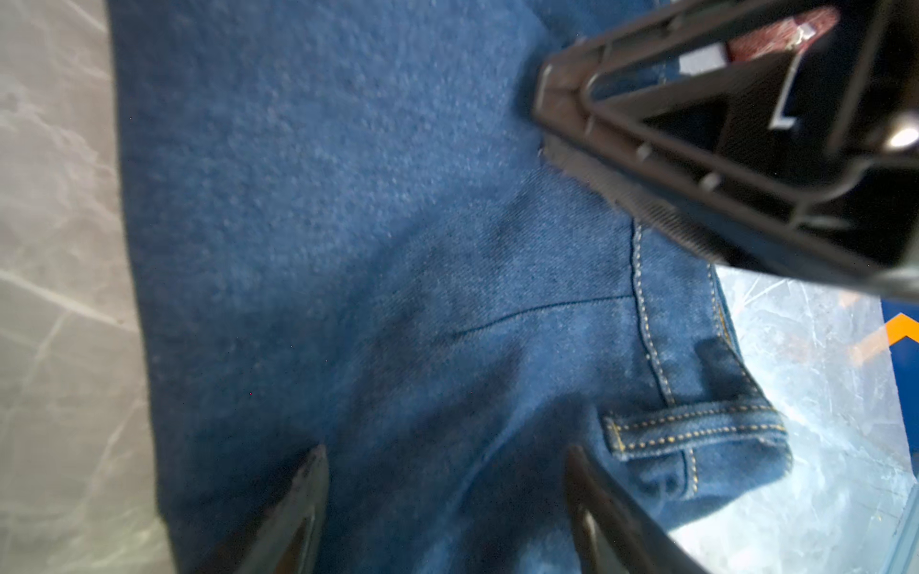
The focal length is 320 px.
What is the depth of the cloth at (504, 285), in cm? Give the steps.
Real span ~ 21.4 cm
Opposite edges: (135, 286), (717, 285)
Apparent span = sqrt((717 - 135)**2 + (286 - 285)**2) = 582 px
Depth = focal length * real span / apparent span = 320 * 21.4 / 582 = 11.8 cm
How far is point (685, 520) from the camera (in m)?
0.132
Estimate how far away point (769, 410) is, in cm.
12.7
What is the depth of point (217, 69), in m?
0.082
